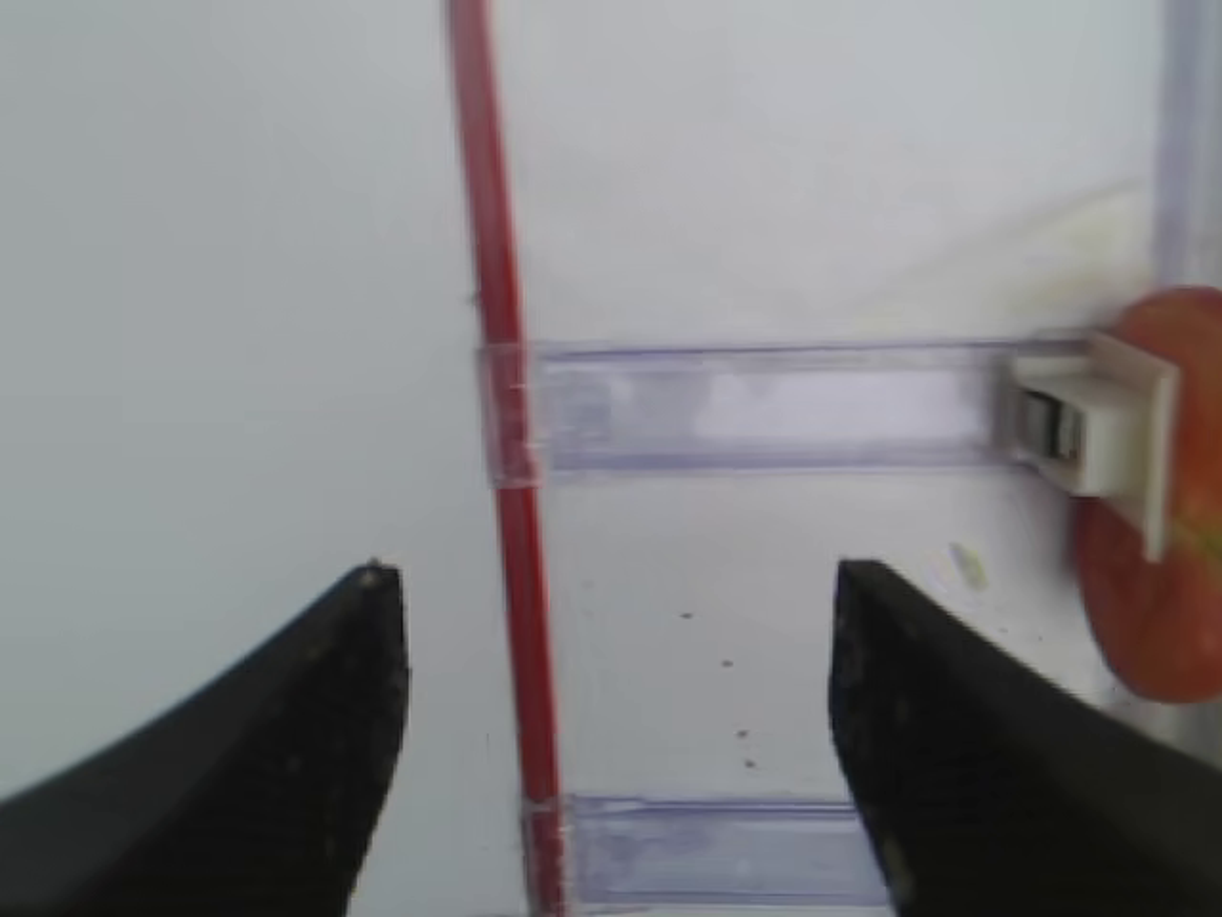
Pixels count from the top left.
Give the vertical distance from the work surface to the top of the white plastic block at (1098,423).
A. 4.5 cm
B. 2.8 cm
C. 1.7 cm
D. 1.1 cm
A
